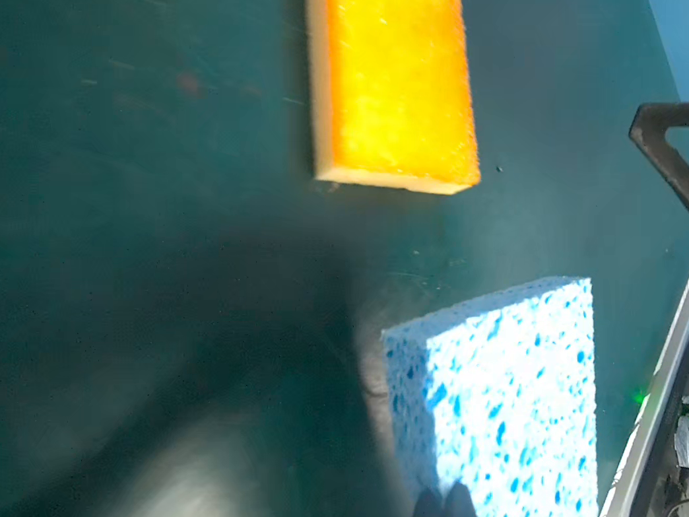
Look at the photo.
Prompt: What depth does the camera see pixel (641, 49) at, in cm? Number only.
Response: 35.0

Prompt: Let me know whether pixel (99, 343) is farther from the camera than 30 cm.
Response: No

Prompt: Could you estimate how far pixel (129, 167) is from the camera, in cm? Number only.
Response: 14.1

Prompt: Let me know the depth of pixel (364, 258). In cm, please. Number only.
Response: 17.9

